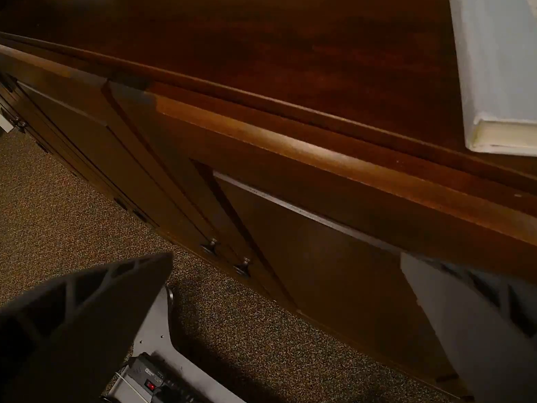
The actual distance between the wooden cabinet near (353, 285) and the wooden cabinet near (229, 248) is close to 21.2 cm.
